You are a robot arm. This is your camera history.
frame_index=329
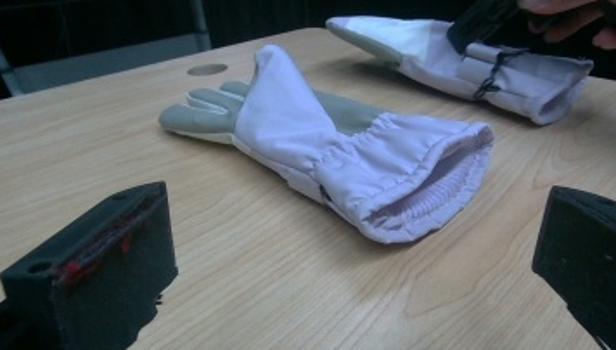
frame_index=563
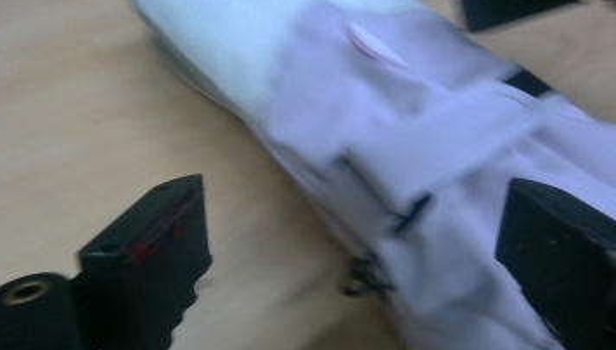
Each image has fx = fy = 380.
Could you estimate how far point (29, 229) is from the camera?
0.163 meters
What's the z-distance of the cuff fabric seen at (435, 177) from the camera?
0.106 meters
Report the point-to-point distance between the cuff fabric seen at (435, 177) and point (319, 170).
0.040 meters
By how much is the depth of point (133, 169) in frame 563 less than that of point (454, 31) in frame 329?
0.148 meters
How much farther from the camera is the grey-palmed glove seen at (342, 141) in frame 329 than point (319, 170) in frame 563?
0.086 meters
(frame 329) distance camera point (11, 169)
0.281 meters
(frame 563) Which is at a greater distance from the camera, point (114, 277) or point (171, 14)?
Point (171, 14)
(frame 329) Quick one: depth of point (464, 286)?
0.163 meters
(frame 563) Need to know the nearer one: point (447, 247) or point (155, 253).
Point (155, 253)
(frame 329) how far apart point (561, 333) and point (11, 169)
0.353 meters
